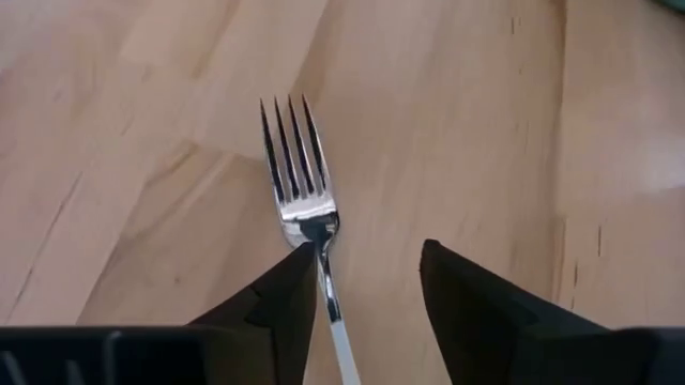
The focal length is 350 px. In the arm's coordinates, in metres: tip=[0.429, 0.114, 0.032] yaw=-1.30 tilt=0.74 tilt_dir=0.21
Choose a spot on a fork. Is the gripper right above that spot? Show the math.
Fork: at (300, 182)
Going straight down, the gripper lands at: (360, 274)
Gap right in the picture ≈ -0.027 m
Gap up in the picture ≈ 0.041 m
Picture right, in the arm's axes = (cos(yaw), sin(yaw)) = (cos(-1.30), sin(-1.30)) = (0.267, -0.964)
Picture up, in the arm's axes = (-sin(yaw), cos(yaw)) = (0.964, 0.267)
Move = gap right * picture right + gap up * picture up = -0.027 * (0.267, -0.964) + 0.041 * (0.964, 0.267) = (0.032, 0.037) m
Target = tip + move = (0.429, 0.114) + (0.032, 0.037) = (0.461, 0.151) m
Distance to move = sqrt(0.032^2 + 0.037^2) = 0.049 m
Lined up (within 0.02 m)? 0.049 >= 0.02, so no
